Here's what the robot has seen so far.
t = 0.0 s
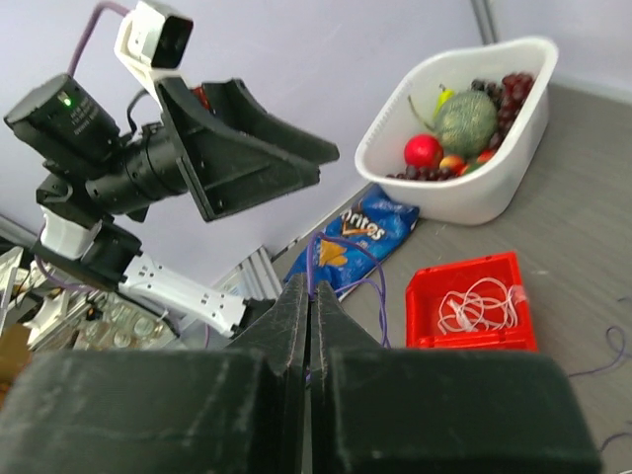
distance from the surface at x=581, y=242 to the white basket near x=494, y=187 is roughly one hundred forty-seven millimetres
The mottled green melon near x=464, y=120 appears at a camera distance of six hundred eighty-seven millimetres.
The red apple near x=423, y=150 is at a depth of seven hundred sixty-three millimetres.
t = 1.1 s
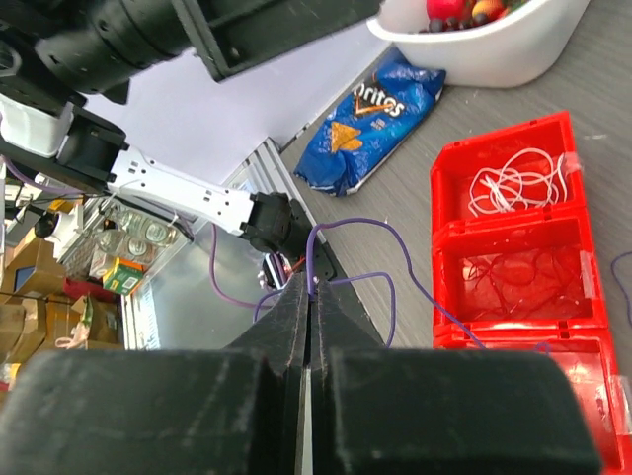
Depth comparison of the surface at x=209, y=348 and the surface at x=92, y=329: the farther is the surface at x=92, y=329.
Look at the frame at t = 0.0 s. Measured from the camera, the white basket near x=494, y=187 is five hundred ninety-eight millimetres away.
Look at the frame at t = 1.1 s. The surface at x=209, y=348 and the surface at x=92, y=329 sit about one thousand seven hundred seven millimetres from each other.
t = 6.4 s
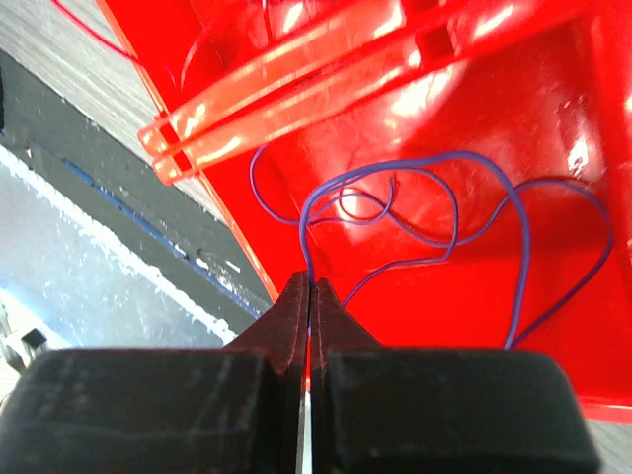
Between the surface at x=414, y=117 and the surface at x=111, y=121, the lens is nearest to the surface at x=414, y=117.
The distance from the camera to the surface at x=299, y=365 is sixty-seven millimetres.
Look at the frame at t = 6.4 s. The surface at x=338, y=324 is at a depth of ninety-five millimetres.
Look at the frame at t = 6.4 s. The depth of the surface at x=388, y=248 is two hundred seven millimetres.
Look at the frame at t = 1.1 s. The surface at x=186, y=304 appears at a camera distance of eight hundred fifty-three millimetres.
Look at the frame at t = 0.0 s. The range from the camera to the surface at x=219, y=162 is two hundred sixty-nine millimetres.
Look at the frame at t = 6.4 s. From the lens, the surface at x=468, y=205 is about one hundred seventy-four millimetres away.
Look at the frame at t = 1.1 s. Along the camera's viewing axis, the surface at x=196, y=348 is seven hundred seventy-nine millimetres out.
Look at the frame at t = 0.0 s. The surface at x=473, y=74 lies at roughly seven hundred seventy-one millimetres from the camera.
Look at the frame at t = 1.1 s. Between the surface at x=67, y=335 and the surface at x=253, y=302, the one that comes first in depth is the surface at x=253, y=302.
